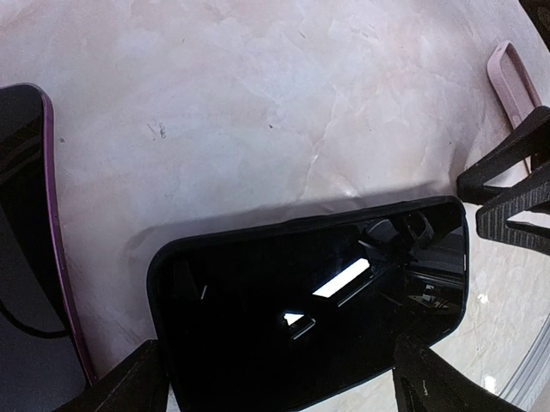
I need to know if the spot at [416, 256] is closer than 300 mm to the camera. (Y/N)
Y
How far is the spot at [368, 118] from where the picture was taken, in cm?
Approx. 13.0 cm
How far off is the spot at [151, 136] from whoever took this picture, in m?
Approx. 0.097 m
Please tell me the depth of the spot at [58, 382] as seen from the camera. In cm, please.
Approx. 7.5 cm
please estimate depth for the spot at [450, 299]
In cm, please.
Approx. 13.6 cm
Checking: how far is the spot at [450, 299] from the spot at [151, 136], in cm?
Approx. 15.8 cm
